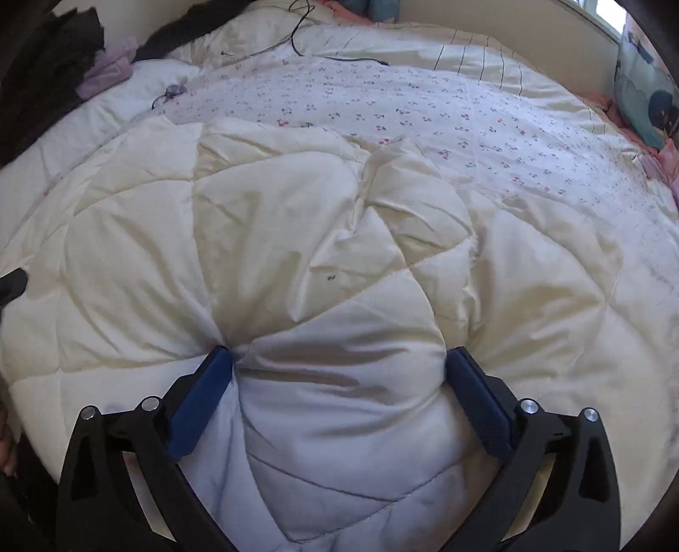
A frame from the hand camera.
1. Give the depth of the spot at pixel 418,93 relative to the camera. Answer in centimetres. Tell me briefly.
The spot at pixel 418,93 sits about 30.2 cm away.
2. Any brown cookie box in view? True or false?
False
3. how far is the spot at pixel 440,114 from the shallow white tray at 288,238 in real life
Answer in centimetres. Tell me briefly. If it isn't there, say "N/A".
N/A
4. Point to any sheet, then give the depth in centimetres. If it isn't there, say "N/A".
424,111, 26.4 cm
